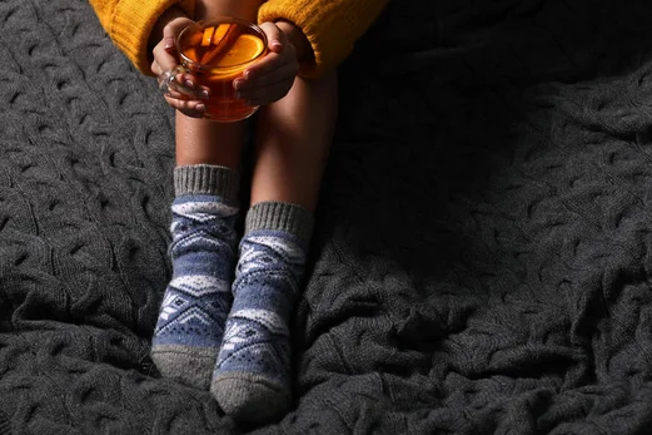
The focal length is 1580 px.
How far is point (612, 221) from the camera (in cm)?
194.7
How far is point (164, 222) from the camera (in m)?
1.974
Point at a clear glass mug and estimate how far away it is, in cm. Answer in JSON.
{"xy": [218, 63], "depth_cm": 182.5}
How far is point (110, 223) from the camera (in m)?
1.950
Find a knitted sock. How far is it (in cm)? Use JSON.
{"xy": [197, 275], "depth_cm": 188.0}
